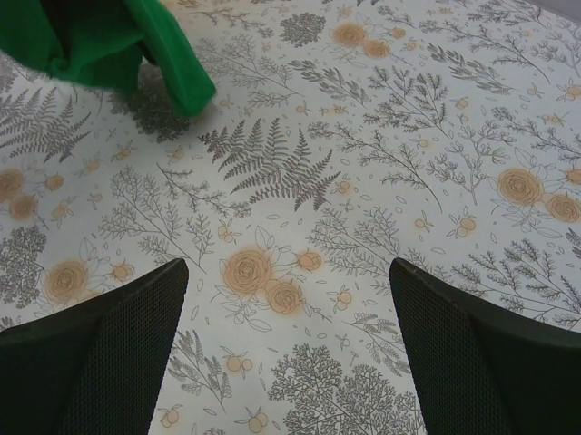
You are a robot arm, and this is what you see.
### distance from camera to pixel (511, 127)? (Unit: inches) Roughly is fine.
approximately 14 in

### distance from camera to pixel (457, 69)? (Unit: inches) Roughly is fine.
approximately 16 in

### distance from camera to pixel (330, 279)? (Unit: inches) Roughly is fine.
approximately 12 in

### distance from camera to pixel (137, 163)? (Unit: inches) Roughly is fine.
approximately 15 in

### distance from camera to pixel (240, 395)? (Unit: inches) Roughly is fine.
approximately 11 in

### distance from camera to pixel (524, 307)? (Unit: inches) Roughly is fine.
approximately 11 in

